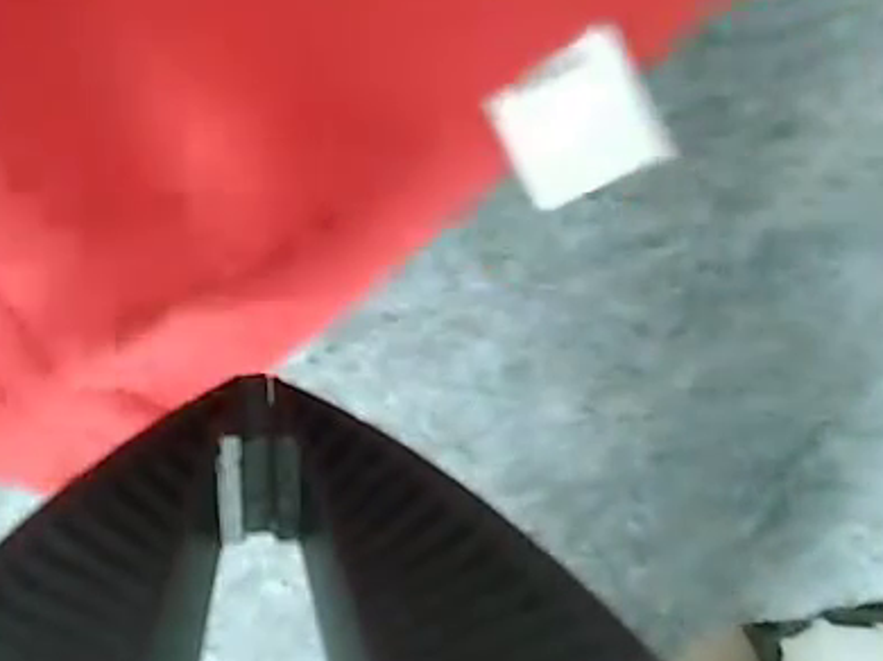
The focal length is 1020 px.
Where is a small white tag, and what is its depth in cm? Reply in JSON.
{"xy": [580, 118], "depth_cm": 13.7}
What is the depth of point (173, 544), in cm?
10.1
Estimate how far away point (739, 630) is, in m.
0.21
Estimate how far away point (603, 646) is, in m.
0.09
